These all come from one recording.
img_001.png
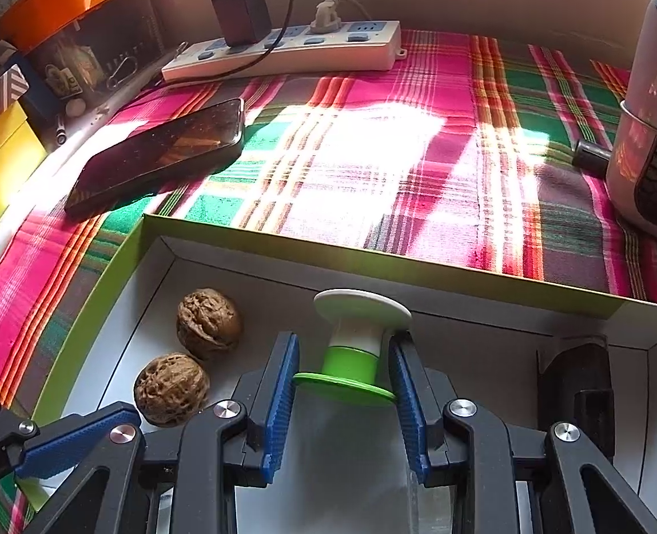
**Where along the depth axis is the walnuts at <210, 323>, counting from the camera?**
Around 126 mm

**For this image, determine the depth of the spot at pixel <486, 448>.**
Around 64 mm

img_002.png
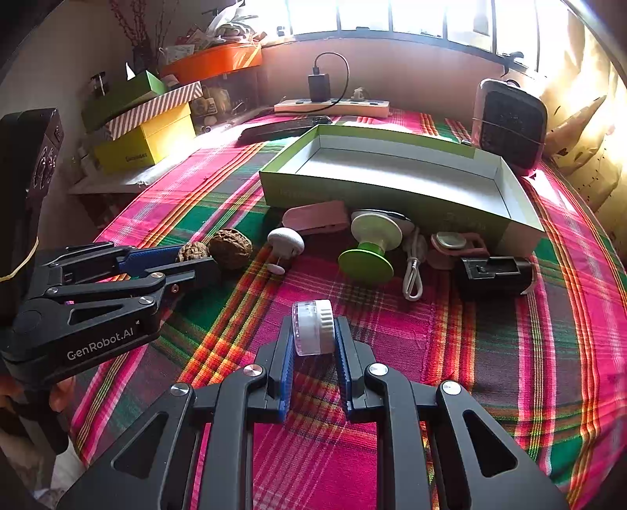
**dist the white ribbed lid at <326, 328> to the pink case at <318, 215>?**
Around 90 mm

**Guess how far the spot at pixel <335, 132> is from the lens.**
Around 277 mm

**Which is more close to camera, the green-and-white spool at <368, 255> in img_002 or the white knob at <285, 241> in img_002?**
The green-and-white spool

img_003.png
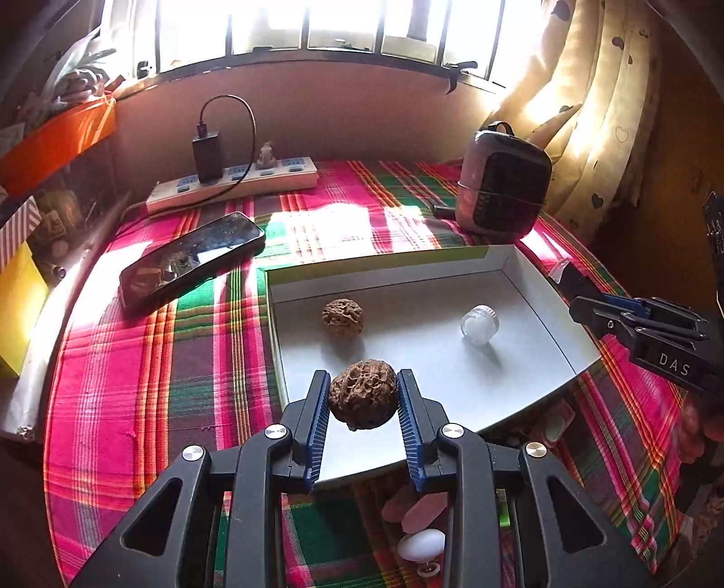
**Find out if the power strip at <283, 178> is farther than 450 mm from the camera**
Nope

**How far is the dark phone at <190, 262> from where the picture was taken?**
Around 228 mm

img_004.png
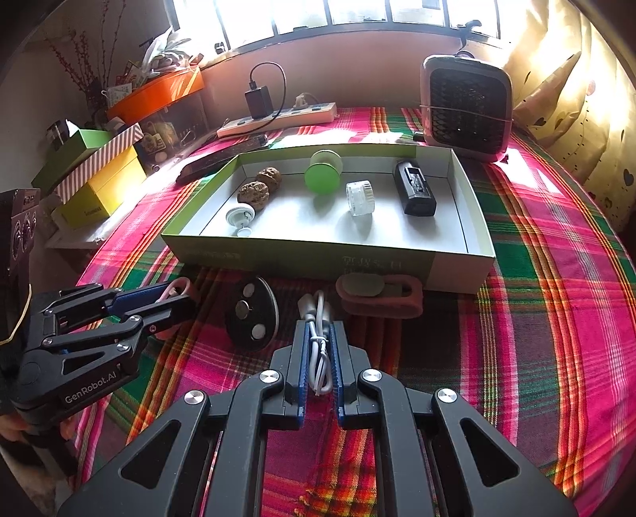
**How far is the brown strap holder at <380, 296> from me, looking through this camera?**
Around 126 mm

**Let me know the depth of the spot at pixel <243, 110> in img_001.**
Around 241 mm

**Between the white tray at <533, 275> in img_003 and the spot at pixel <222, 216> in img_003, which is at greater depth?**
The spot at pixel <222, 216> in img_003

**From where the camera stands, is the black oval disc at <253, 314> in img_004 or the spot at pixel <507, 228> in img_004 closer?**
The black oval disc at <253, 314> in img_004

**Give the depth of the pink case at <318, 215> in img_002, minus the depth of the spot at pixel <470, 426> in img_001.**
97 mm

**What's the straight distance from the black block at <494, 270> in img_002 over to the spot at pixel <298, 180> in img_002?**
Around 158 mm

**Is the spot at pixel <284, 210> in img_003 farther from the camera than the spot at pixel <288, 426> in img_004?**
Yep

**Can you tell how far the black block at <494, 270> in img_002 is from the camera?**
Around 124 mm

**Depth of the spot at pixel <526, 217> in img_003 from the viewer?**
Around 293 mm

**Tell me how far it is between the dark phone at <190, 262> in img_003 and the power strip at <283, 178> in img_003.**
Around 186 mm

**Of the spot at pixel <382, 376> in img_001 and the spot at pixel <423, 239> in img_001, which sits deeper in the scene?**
The spot at pixel <423, 239> in img_001

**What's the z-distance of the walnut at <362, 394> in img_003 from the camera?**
Around 103 mm

